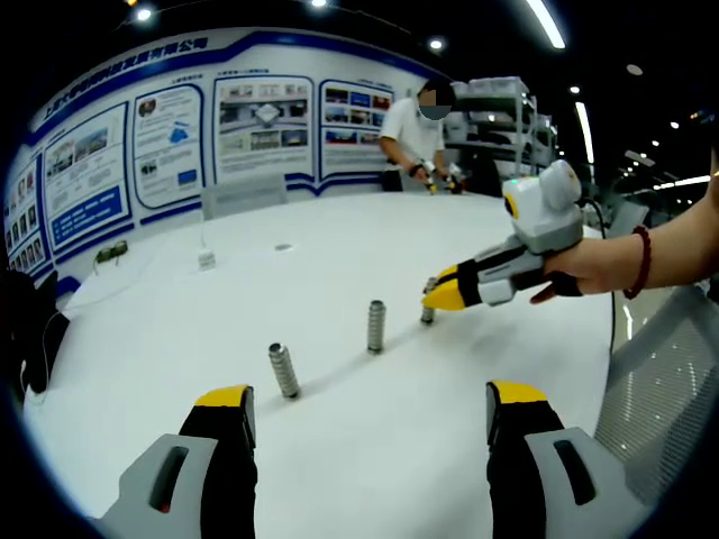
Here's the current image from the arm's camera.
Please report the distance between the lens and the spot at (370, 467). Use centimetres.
12.5 centimetres.

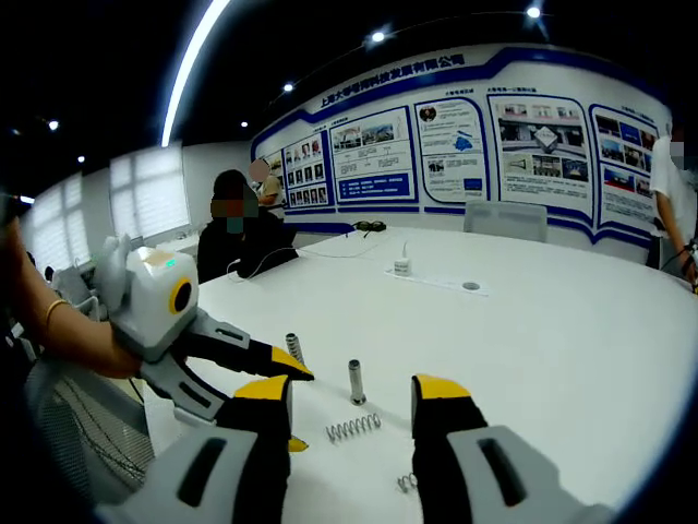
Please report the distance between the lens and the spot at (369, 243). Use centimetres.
89.1 centimetres.

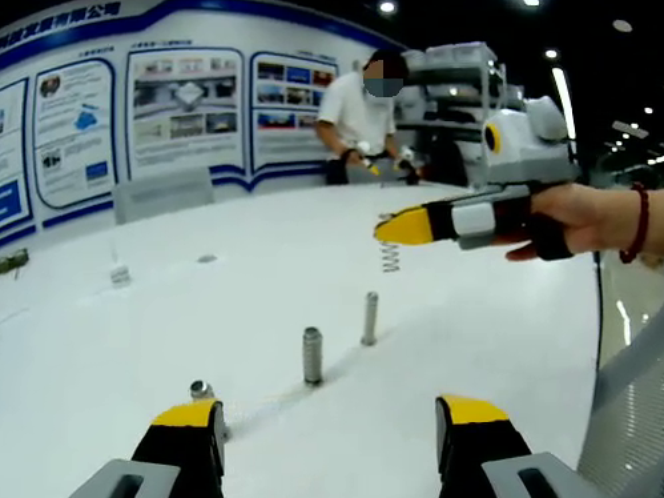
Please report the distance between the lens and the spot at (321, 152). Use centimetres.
270.7 centimetres.

